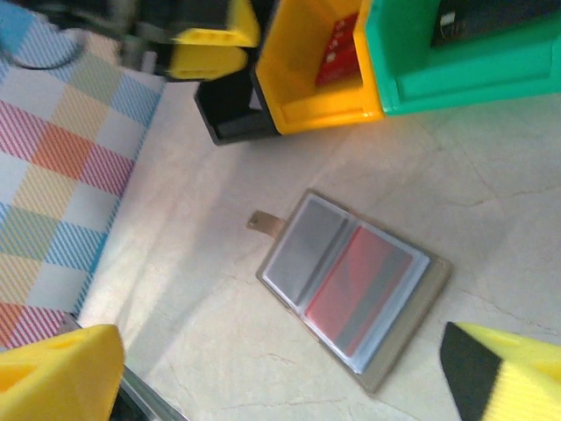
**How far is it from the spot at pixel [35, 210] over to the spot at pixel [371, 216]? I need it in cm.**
66.5 cm

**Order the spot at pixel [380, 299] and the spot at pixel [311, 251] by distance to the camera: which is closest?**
the spot at pixel [380, 299]

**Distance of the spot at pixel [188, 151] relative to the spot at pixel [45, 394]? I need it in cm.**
52.7 cm

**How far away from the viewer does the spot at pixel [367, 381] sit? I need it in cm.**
23.4 cm

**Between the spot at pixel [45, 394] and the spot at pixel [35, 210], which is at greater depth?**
the spot at pixel [35, 210]

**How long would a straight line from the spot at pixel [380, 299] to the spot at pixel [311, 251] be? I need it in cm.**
7.8 cm

